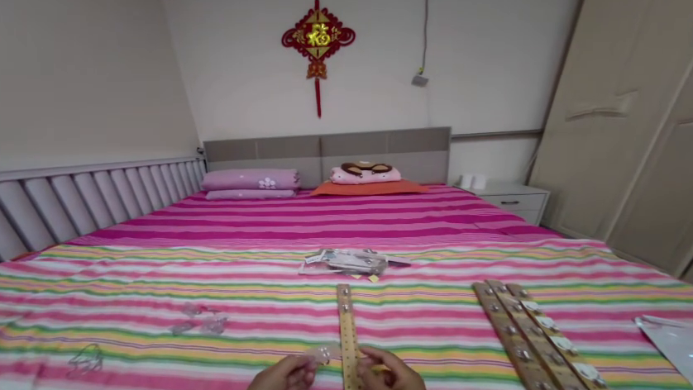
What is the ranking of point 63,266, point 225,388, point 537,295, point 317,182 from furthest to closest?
point 317,182
point 63,266
point 537,295
point 225,388

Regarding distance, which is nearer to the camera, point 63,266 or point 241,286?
point 241,286

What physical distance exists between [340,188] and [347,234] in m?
0.777

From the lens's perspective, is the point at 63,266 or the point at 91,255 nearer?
the point at 63,266

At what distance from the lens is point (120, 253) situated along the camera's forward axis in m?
0.874

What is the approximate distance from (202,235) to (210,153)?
1.535 m

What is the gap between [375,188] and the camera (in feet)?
5.966

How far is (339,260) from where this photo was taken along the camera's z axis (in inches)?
29.30

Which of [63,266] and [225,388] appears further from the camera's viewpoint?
[63,266]

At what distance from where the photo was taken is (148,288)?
64.3 centimetres

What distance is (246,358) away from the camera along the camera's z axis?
420mm

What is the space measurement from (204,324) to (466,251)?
0.833m

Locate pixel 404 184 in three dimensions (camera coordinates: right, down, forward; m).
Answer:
(0.381, -0.082, 1.876)

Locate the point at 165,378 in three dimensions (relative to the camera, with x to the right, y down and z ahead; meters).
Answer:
(-0.314, 0.426, 0.368)

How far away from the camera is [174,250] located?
2.981ft

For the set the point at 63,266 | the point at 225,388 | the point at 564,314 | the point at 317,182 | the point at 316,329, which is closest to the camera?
the point at 225,388

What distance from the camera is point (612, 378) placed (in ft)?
1.423

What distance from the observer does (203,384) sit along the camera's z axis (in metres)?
0.365

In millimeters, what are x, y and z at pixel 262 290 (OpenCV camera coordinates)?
(-225, 343, 643)

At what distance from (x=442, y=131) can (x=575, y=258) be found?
5.546 ft

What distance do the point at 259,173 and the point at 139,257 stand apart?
3.699ft

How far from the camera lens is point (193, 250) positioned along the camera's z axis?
903mm

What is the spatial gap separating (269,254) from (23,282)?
800 mm
